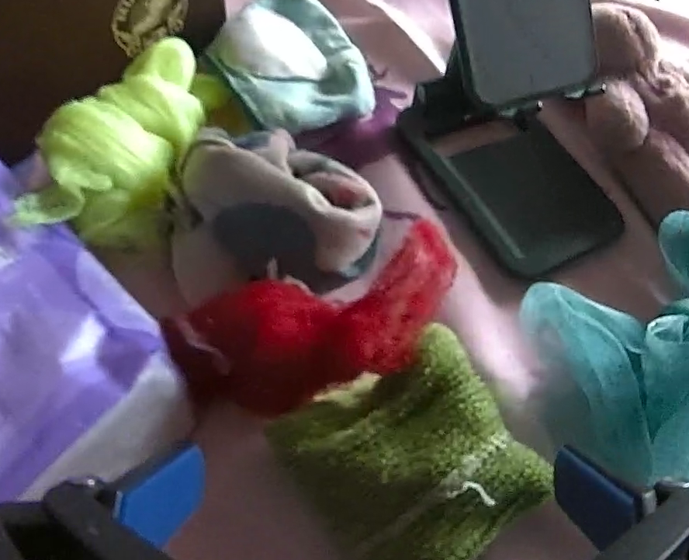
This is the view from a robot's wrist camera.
Quick check: how far is point (282, 131) from point (54, 337)? Give it in cm. Round it. Reply in plain English.
Answer: Looks like 11 centimeters.
Camera-to-point (54, 337) range? Give it in cm. Round it. Reply in plain English.
Answer: Depth: 14 centimeters.
Estimate the distance that separates point (162, 35) and point (55, 101). Give it in cm. Round it. Reply in plain English.
Answer: ~6 centimeters
